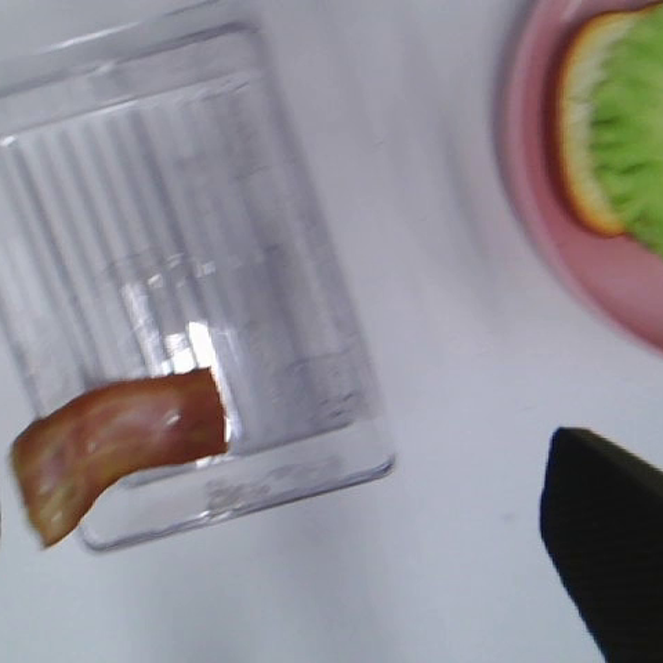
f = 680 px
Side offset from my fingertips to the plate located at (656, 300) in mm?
Right by 177mm
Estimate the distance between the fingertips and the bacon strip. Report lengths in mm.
204mm
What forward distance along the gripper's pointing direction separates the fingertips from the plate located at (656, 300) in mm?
185mm
